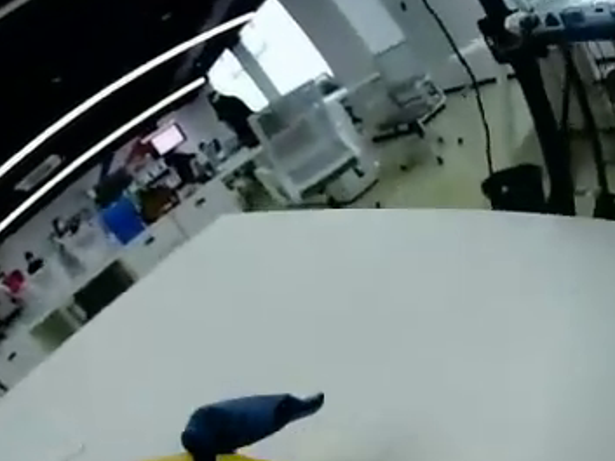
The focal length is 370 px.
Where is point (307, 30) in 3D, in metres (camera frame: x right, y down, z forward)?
(0.148, -2.333, 3.877)

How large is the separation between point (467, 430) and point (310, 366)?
13.8cm

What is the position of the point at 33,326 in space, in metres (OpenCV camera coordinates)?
(-1.633, 0.544, 1.725)

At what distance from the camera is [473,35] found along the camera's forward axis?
3.64m

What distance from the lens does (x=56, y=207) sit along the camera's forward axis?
4941 mm

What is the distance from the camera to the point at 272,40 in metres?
5.47

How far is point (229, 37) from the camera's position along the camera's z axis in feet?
18.53

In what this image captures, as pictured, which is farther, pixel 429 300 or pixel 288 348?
pixel 288 348

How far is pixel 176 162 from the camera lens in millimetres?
4301

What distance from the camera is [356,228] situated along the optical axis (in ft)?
1.44

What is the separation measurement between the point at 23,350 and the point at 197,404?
2166mm

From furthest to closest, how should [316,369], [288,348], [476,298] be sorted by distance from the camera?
[288,348] → [316,369] → [476,298]

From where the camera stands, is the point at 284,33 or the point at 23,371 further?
the point at 284,33

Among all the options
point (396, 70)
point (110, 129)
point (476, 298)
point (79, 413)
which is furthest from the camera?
point (110, 129)

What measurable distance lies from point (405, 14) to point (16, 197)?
239.88 inches

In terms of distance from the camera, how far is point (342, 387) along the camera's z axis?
0.23 m

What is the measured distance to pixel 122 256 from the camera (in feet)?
6.54

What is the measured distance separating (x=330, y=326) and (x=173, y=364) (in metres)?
0.20

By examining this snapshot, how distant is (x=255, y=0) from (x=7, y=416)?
19.885ft

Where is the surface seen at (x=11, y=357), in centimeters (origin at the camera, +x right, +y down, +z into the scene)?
(-176.4, 73.3, 160.1)

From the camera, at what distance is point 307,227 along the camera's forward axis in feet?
1.75

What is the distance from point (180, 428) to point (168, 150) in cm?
518.3

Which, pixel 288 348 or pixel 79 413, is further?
pixel 79 413
